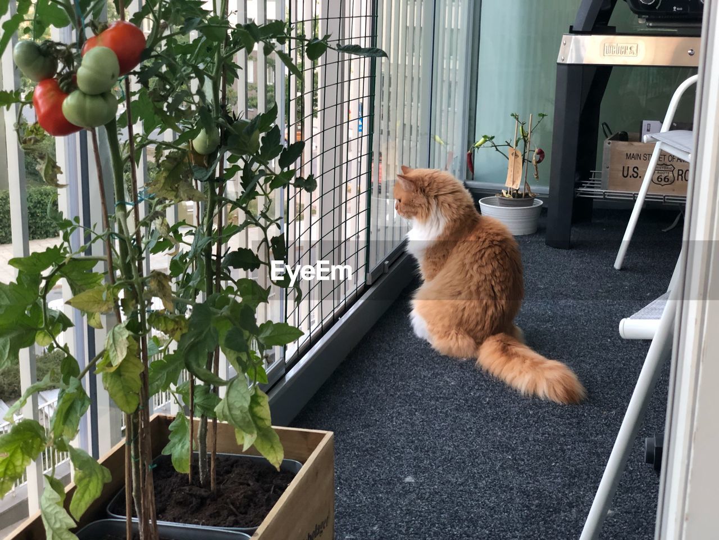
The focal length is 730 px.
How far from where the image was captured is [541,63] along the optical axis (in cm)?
396

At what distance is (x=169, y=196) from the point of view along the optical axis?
0.76 meters

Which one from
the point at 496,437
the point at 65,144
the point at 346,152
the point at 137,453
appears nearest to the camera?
the point at 137,453

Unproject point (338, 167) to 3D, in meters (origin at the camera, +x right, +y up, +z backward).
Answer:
(-0.06, 0.31, -2.19)

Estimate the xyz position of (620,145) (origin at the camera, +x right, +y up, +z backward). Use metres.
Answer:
(1.20, 0.57, -3.34)

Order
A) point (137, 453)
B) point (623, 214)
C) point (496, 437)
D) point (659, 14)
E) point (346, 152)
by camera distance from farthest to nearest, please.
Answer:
point (623, 214), point (659, 14), point (346, 152), point (496, 437), point (137, 453)

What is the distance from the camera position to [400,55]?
110 inches

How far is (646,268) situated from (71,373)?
2.83 meters

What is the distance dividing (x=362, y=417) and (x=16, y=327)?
1.33 metres

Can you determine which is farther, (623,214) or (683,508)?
(623,214)

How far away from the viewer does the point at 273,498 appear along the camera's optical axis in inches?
39.5

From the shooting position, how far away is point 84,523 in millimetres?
954

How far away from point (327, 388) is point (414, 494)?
22.2 inches

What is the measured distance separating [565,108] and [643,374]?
91.3 inches

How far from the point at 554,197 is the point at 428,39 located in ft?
2.98

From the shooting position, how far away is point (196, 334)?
0.70 metres

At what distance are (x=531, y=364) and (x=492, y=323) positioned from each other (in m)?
0.23

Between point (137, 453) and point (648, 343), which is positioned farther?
point (648, 343)

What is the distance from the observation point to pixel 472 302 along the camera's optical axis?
85.5 inches

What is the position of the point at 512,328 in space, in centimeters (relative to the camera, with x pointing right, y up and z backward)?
(48, -18, -227)

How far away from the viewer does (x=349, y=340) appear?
230cm

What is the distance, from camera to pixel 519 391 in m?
2.03

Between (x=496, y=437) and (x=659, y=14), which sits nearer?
(x=496, y=437)
